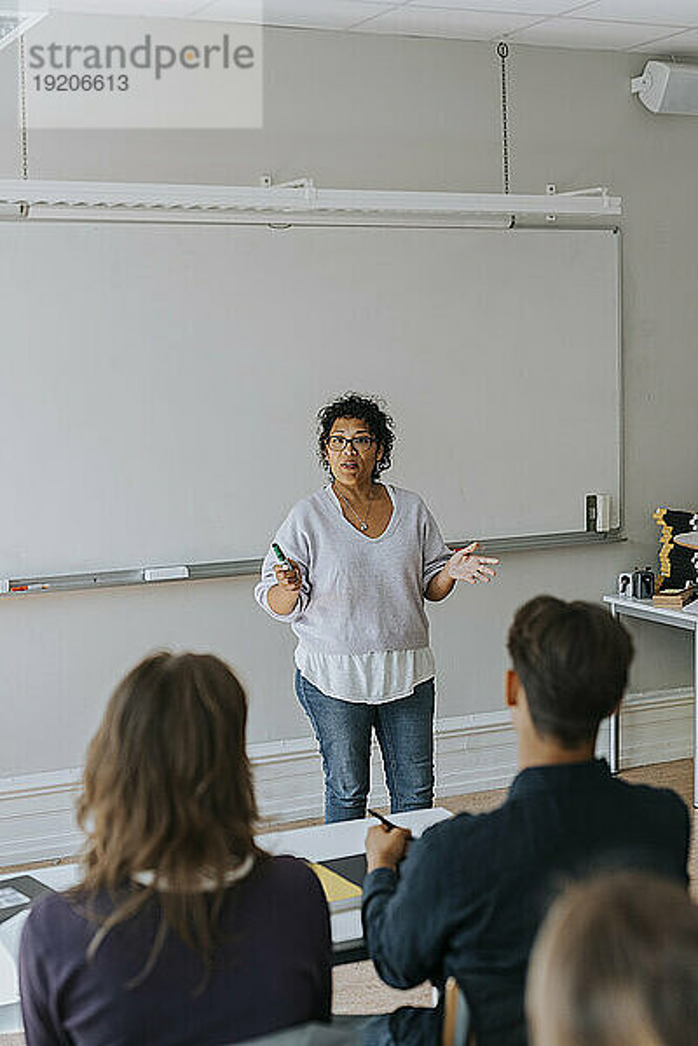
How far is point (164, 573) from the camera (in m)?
4.604
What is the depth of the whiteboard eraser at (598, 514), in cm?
537.5
